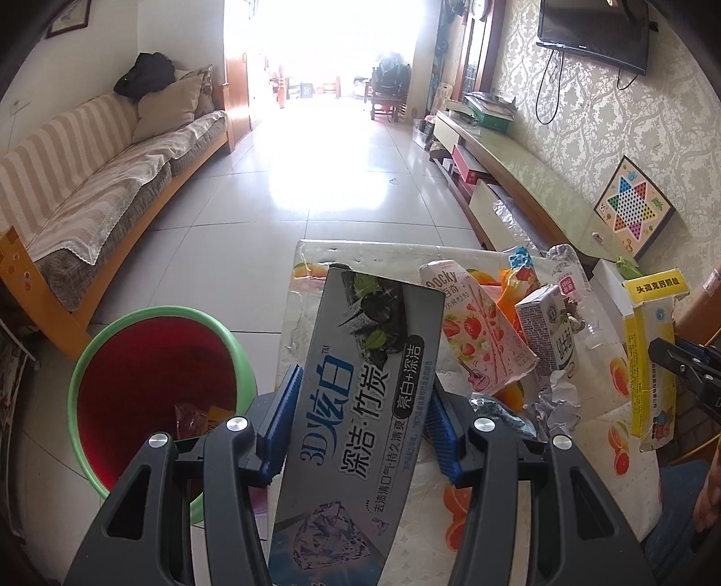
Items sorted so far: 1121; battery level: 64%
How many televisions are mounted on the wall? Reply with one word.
One
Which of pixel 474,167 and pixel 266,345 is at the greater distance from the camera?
Pixel 474,167
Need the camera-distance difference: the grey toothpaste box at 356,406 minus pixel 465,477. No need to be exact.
Roughly 3 cm
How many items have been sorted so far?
1121 items
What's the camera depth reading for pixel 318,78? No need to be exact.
Roughly 336 cm
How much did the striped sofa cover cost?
I can't tell its price from a photo.
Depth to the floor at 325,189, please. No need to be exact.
Roughly 140 cm
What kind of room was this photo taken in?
It was taken in a living room with a sofa and a television.
